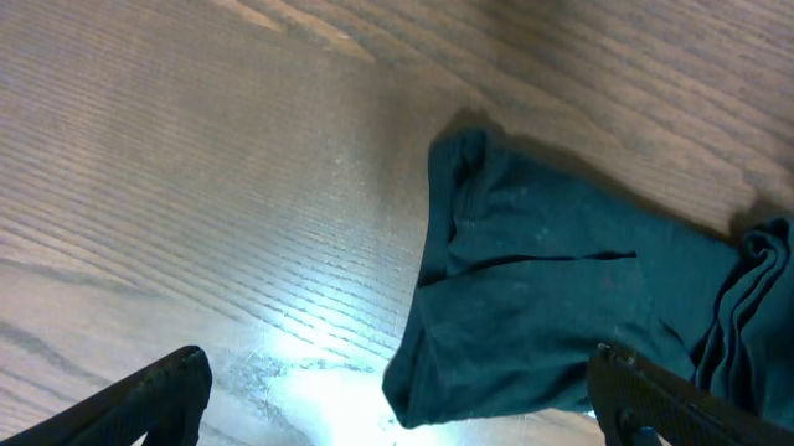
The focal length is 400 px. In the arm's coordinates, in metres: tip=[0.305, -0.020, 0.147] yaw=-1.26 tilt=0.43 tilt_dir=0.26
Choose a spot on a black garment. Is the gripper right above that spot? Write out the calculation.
Black garment: pixel (561, 273)
Where the gripper would land: (393, 272)
Gap right in the image ≈ 0.103 m
Gap up in the image ≈ 0.000 m
Image right, in the arm's axes = (cos(yaw), sin(yaw)) = (cos(-1.26), sin(-1.26)) = (0.306, -0.952)
Image up, in the arm's axes = (-sin(yaw), cos(yaw)) = (0.952, 0.306)
Move = gap right × image right + gap up × image up = 0.103 × (0.306, -0.952) + 0.000 × (0.952, 0.306) = (0.032, -0.098) m
Goal = tip + move = (0.305, -0.020) + (0.032, -0.098) = (0.337, -0.118) m
Length of the move = √(0.032² + (-0.098)²) = 0.103 m
Lined up (within 0.02 m)? 0.103 ≥ 0.02, so no
